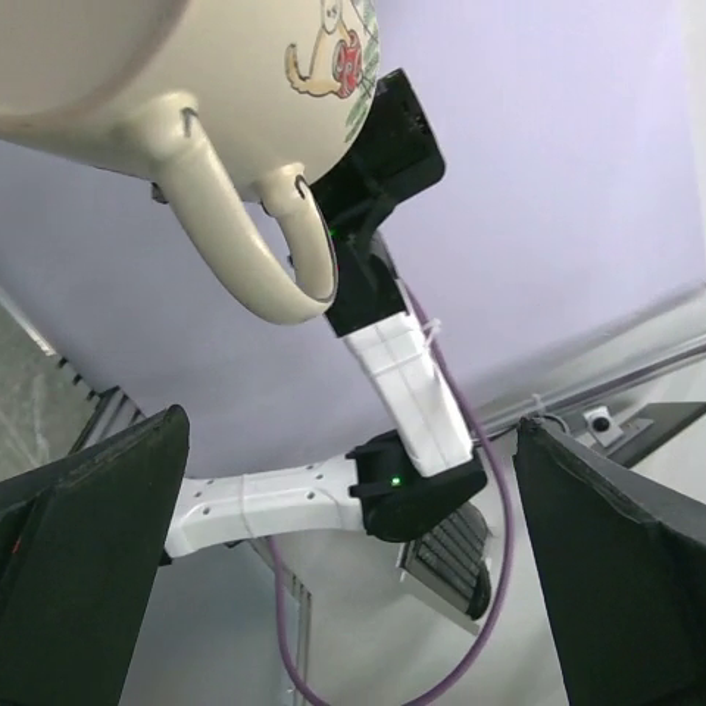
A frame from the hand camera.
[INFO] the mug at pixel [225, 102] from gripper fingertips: 86 mm
